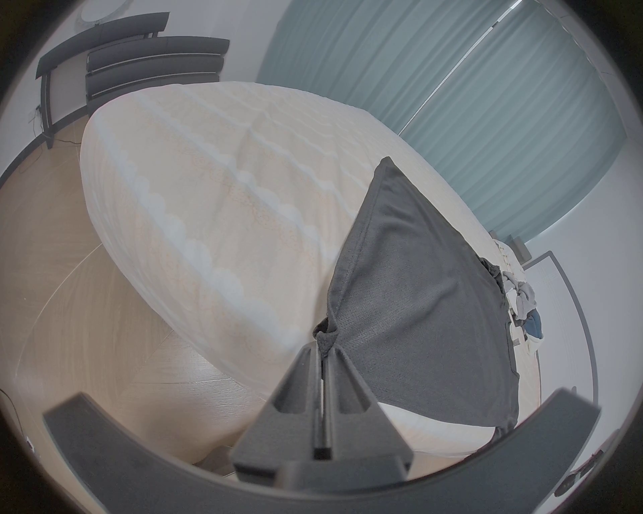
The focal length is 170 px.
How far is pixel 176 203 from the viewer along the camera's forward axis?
0.101m

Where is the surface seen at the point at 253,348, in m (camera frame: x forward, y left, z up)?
(0.102, 0.044, -0.060)

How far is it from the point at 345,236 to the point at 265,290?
9.3 cm

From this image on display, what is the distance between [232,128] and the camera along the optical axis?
0.174 m

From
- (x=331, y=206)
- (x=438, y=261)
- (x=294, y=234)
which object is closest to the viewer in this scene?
(x=294, y=234)

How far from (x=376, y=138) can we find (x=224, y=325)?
685mm

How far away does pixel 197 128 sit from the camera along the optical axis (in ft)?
0.479

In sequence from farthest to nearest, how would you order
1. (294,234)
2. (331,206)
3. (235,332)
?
1. (331,206)
2. (294,234)
3. (235,332)

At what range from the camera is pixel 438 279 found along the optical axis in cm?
20.0

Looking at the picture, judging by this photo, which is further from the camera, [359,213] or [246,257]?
[359,213]

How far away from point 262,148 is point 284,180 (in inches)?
2.40

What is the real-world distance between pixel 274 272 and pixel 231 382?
427mm

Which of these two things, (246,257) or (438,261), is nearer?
(246,257)

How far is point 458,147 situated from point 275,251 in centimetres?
173.4

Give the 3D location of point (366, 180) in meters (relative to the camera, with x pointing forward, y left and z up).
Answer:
(0.260, -0.075, 0.123)

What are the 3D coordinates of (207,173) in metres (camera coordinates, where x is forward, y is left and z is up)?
(0.124, 0.097, 0.073)

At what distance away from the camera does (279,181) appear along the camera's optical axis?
16.0 cm

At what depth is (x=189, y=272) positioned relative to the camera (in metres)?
0.094

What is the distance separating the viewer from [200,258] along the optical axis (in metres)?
0.098

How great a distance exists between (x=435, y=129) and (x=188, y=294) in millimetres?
1755

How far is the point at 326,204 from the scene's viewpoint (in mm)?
176

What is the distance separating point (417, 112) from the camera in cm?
102.5

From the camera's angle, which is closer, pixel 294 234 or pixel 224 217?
pixel 224 217
